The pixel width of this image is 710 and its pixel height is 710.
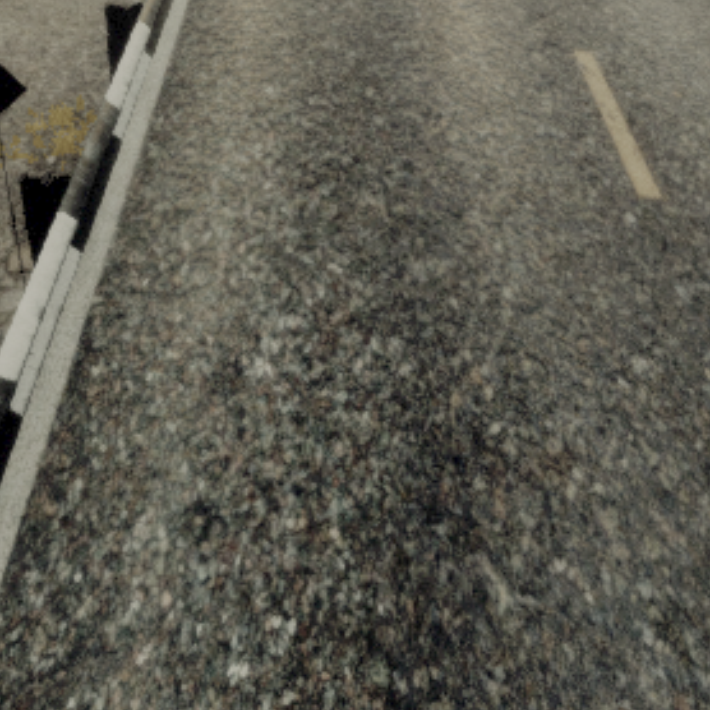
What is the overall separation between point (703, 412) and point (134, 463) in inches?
114

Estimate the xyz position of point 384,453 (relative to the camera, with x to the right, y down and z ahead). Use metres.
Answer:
(0.13, 0.45, 3.91)

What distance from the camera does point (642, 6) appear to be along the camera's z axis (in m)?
8.26

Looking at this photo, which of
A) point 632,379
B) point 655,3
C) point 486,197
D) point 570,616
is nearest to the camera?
point 570,616

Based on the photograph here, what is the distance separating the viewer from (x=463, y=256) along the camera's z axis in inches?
197

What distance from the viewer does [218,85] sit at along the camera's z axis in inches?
242

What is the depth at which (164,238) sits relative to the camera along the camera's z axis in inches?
190

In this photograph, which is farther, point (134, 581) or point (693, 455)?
point (693, 455)

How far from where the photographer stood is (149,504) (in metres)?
3.59

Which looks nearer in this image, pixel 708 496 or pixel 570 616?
pixel 570 616

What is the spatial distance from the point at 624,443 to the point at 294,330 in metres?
1.78

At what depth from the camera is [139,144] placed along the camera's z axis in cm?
550

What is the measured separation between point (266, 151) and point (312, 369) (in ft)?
6.67

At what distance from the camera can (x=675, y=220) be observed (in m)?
5.58

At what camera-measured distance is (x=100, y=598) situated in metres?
3.27

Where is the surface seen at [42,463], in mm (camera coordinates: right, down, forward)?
(-1417, 478, 3680)

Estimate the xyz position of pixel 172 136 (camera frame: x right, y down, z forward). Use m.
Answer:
(-1.28, -1.54, 5.60)

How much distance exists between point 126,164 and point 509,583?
360 cm

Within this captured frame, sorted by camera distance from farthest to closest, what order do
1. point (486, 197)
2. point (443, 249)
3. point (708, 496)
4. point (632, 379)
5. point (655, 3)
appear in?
point (655, 3)
point (486, 197)
point (443, 249)
point (632, 379)
point (708, 496)

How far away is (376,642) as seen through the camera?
3.27 meters

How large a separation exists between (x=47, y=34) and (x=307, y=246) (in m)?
3.57

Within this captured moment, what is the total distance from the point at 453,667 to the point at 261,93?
4441 mm

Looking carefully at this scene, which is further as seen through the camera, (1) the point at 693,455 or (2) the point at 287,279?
(2) the point at 287,279
